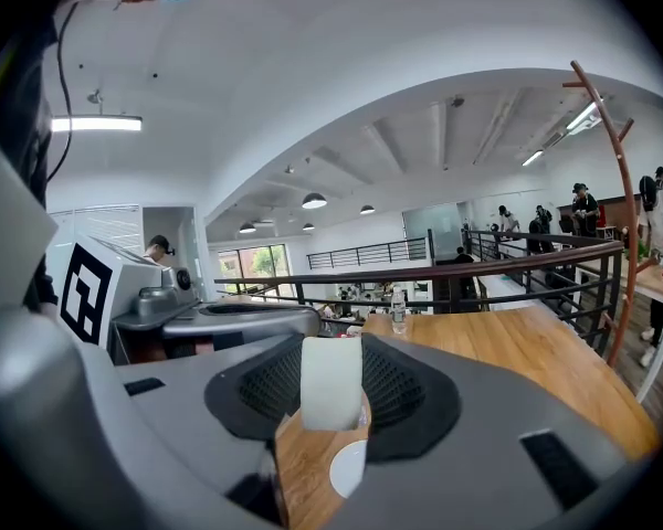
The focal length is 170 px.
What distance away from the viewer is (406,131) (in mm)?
3107

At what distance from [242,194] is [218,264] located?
14.242 ft

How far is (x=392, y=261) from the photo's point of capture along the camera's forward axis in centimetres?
643.5

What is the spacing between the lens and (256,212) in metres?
5.733

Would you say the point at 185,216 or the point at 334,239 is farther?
the point at 334,239

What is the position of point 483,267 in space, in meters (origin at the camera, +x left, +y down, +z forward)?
(-0.839, 0.025, 0.735)

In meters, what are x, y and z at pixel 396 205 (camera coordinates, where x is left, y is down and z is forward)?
(-2.466, -2.244, 5.905)

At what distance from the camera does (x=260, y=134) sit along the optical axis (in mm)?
1475

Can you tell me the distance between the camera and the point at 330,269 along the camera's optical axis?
7721 mm

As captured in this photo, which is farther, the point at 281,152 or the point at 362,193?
the point at 362,193

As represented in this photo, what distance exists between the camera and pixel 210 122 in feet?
5.982

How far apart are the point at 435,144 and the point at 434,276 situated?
483.8 cm

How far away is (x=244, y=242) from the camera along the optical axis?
557.3 cm

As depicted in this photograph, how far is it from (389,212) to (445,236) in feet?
8.042

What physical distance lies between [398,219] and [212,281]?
626.8 cm

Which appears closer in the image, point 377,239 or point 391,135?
point 391,135

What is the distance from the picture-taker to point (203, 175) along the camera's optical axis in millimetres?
2353

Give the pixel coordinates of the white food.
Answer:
(332, 384)
